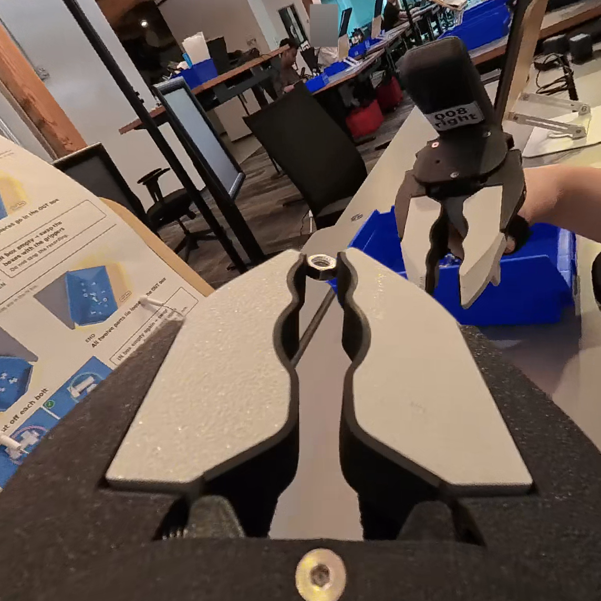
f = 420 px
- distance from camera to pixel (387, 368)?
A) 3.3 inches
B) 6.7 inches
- A) 3.3 inches
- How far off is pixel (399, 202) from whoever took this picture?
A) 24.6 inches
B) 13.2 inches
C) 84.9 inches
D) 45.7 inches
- B) 13.2 inches
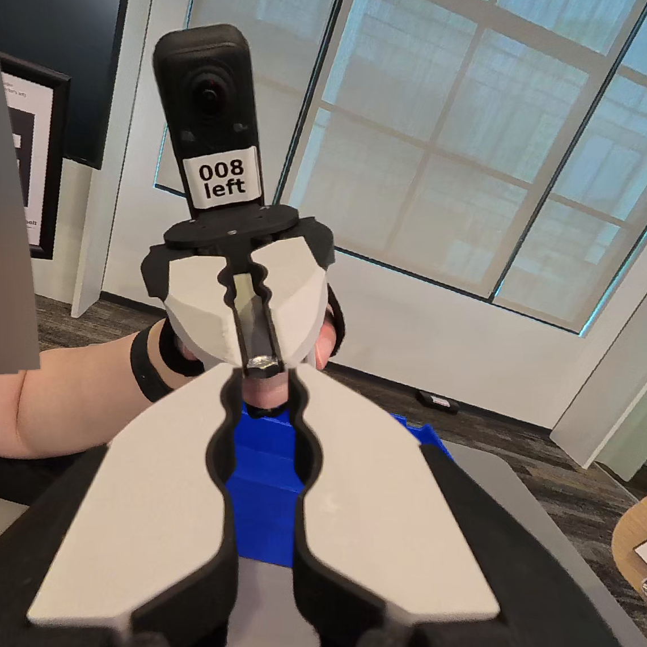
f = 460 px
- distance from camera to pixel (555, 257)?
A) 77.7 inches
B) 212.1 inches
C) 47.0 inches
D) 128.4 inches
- D) 128.4 inches
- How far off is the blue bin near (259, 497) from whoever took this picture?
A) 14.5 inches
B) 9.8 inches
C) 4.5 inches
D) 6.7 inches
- A) 14.5 inches
